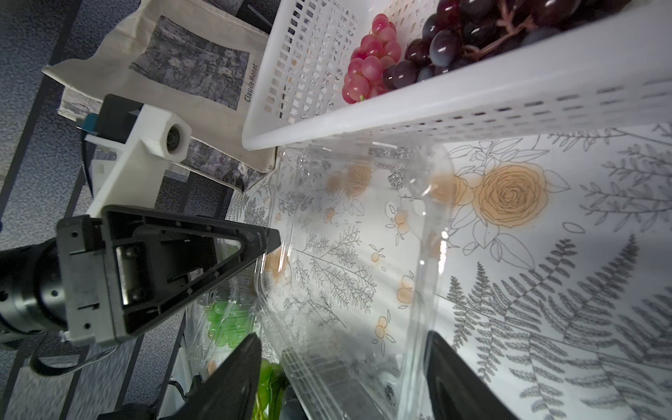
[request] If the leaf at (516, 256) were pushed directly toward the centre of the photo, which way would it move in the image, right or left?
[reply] left
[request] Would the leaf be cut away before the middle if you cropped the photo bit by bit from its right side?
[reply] yes
